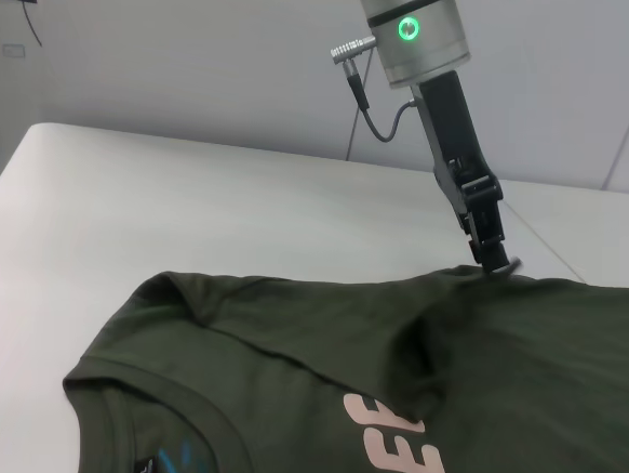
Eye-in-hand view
Prompt: Estimate, in the real 3D scene, the distance from the grey wall at 178,44 to pixel 277,206. I need it in inches.
Response: 9.0 in

Prompt: Tell me the distance from the viewpoint to the grey wall at 178,44. I need it in inches.
Response: 29.8 in

Prompt: In the actual world, pixel 317,194 is how far from pixel 392,395 (inches)?
Response: 13.2 in

